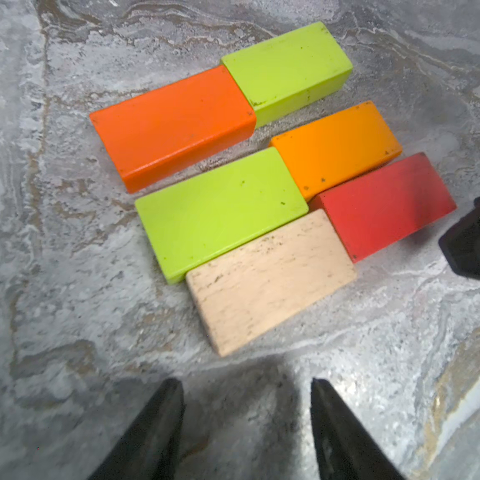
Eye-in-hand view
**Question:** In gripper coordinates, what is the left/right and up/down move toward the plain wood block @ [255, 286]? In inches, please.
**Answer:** 0.1 right, 1.3 up

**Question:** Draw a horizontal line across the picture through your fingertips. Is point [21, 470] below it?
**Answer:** yes

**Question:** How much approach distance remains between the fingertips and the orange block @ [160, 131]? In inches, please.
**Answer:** 1.8

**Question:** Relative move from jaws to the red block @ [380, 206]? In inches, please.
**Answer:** 2.0 right, 1.9 up, 1.6 forward

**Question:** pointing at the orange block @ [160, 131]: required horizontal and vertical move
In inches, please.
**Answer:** 1.3 left, 2.9 up

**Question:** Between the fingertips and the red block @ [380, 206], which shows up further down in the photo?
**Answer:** the fingertips

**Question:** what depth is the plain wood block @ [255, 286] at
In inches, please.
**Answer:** 3.7

